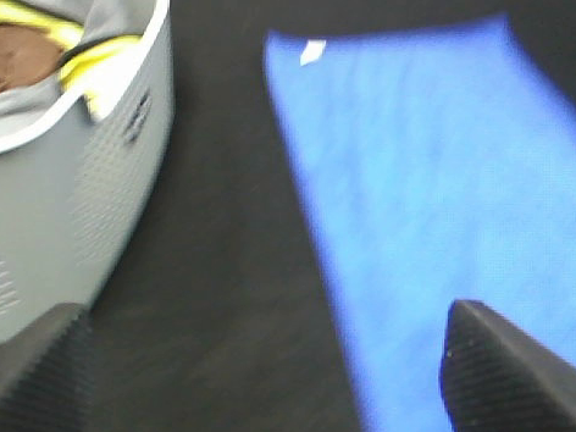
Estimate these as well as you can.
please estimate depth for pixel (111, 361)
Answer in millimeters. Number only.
435
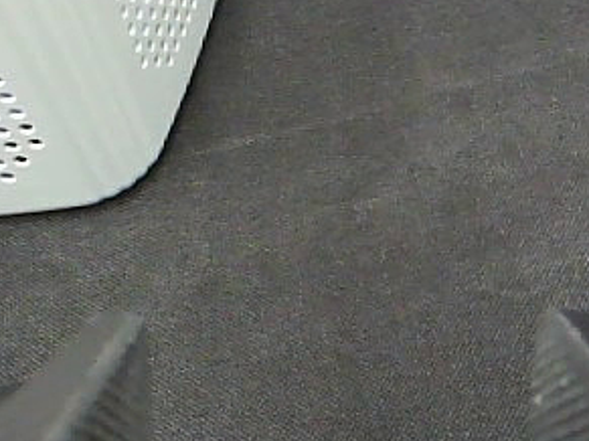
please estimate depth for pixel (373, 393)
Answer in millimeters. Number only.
388
